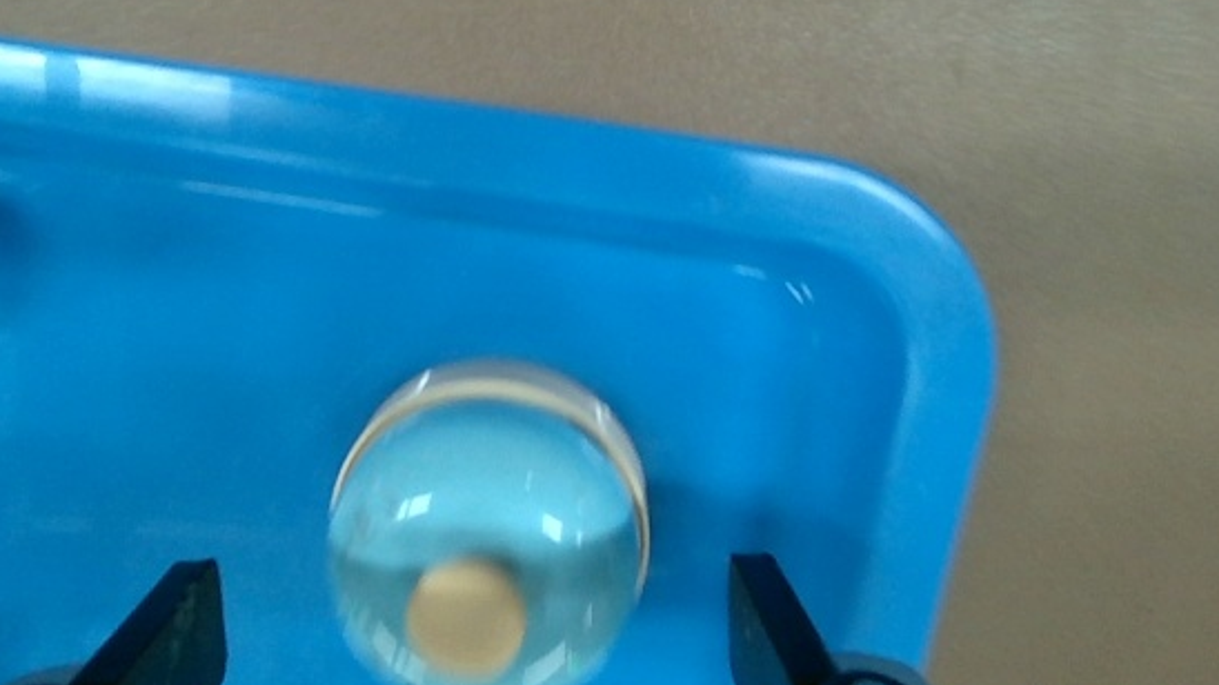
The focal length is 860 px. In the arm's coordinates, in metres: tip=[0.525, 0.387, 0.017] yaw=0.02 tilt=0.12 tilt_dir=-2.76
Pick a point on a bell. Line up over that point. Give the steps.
Bell: at (492, 534)
Spot straight below the gripper: (475, 572)
Error right in the picture: about 0.005 m
Error up in the picture: about 0.015 m
Picture right, in the arm's axes = (cos(yaw), sin(yaw)) = (cos(0.02), sin(0.02)) = (1.000, 0.020)
Picture up, in the arm's axes = (-sin(yaw), cos(yaw)) = (-0.020, 1.000)
Move = error right * picture right + error up * picture up = 0.005 * (1.000, 0.020) + 0.015 * (-0.020, 1.000) = (0.005, 0.015) m
Target = tip + move = (0.525, 0.387) + (0.005, 0.015) = (0.530, 0.402) m
Distance to move = sqrt(0.005^2 + 0.015^2) = 0.016 m
Lined up before the move (within 0.02 m)? 0.016 < 0.02, so yes
